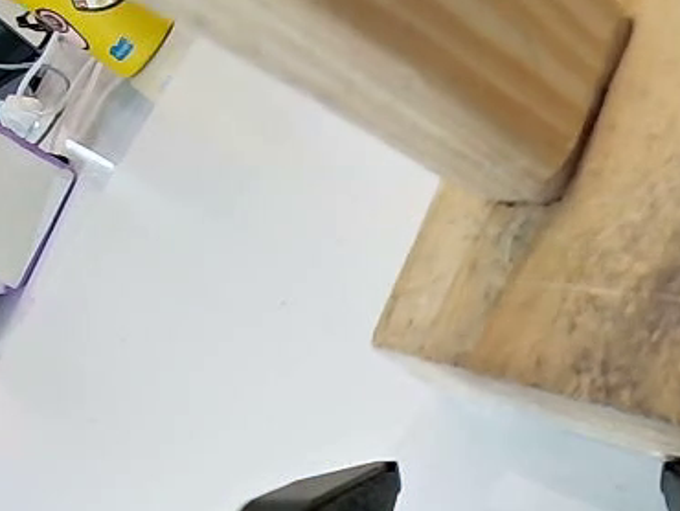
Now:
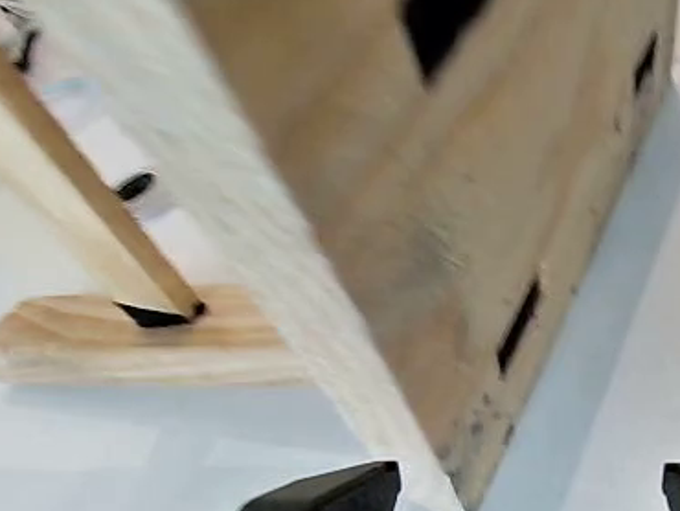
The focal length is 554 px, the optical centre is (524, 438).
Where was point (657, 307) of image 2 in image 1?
out of view
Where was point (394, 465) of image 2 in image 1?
on the gripper
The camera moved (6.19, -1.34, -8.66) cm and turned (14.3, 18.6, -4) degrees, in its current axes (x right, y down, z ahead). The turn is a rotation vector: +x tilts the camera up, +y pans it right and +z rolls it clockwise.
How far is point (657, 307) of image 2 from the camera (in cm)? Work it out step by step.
Same point in image 1: out of view, so can't triangulate
Depth by eye ≈ 20.0 cm
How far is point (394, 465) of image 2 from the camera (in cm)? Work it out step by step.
Same point in image 1: it moves with the camera, so can't triangulate
Depth by eye ≈ 10.2 cm
